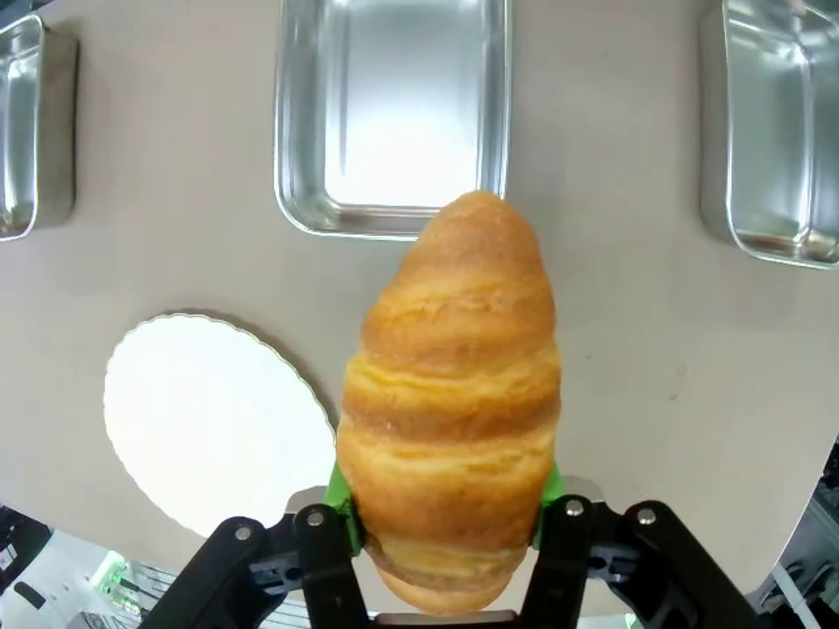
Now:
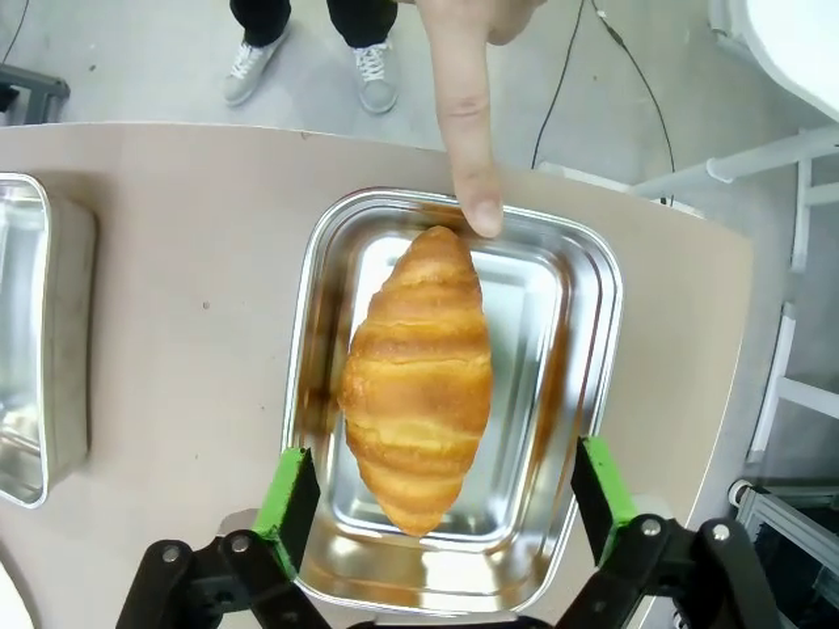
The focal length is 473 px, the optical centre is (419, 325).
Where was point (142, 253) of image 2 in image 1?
[541, 15]
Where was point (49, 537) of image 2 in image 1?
hidden
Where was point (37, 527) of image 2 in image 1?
hidden
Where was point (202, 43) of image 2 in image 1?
out of view
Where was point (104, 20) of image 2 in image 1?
out of view
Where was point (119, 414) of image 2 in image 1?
[525, 152]
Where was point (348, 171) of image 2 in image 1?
out of view
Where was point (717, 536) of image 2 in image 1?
on the gripper
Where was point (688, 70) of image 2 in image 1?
out of view
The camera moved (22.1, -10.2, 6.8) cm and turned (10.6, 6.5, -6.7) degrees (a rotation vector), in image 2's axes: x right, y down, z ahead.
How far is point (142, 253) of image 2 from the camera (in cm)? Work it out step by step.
Match in image 1: (541, 15)
Lens distortion: too large to triangulate
Depth by eye ~ 22.8 cm
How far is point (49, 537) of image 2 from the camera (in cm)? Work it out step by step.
Match in image 1: hidden, so can't triangulate
Depth by eye ~ 24.9 cm
